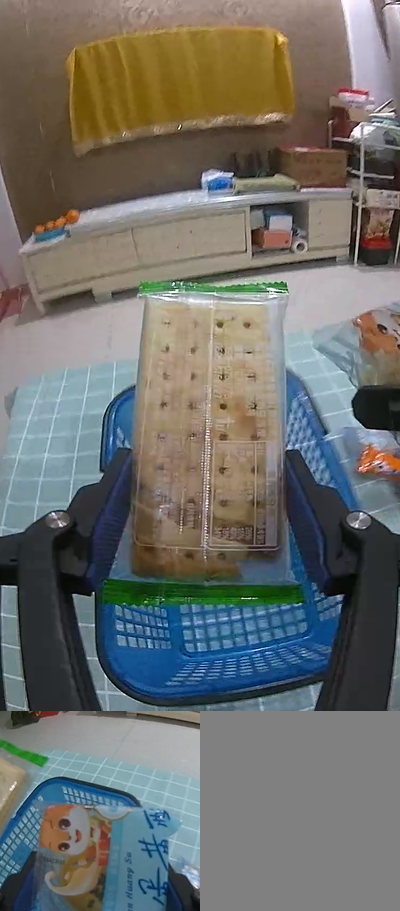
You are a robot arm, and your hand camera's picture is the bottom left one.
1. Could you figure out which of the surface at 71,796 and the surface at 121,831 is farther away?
The farther one is the surface at 71,796.
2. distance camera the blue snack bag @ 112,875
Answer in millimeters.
Approximately 97 millimeters.
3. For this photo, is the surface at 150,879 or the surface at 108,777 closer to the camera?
The surface at 150,879 is the nearer one.
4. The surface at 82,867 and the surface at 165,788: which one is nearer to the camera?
The surface at 82,867 is nearer.
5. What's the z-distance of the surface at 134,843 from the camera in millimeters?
The depth is 102 millimeters.
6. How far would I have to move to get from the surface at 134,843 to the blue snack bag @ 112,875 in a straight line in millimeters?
~20 millimeters
